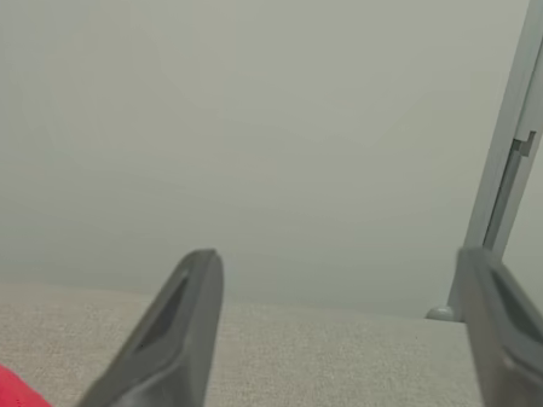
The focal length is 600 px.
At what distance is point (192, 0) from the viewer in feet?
2.23

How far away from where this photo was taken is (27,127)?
727 mm

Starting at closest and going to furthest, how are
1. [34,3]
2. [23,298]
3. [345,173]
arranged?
[23,298] → [34,3] → [345,173]

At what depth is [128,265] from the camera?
792 millimetres

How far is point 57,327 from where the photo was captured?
0.44 m

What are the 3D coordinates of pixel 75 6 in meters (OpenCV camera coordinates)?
(-0.212, -0.215, 0.680)

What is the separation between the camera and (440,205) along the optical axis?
77.5cm

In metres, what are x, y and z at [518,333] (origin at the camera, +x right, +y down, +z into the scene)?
(0.034, 0.018, 0.080)

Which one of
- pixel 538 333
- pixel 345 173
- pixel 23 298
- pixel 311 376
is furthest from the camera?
pixel 345 173

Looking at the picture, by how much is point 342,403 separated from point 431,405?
5.9cm

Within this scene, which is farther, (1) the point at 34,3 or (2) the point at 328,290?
(2) the point at 328,290

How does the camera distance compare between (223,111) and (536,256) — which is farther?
(536,256)

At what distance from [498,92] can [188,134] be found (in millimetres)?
388

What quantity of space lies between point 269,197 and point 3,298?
35.7 cm

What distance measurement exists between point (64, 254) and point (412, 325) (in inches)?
18.46

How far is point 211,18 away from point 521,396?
66.4 centimetres

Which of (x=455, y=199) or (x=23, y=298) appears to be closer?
(x=23, y=298)

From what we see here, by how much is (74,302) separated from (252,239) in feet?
1.07

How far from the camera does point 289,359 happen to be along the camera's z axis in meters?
0.42

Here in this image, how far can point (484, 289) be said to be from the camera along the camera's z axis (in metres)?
0.09

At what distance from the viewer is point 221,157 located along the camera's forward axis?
74.4 cm

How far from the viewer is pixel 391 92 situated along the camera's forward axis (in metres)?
0.72

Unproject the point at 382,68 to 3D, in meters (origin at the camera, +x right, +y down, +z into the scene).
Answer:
(0.134, -0.162, 0.709)
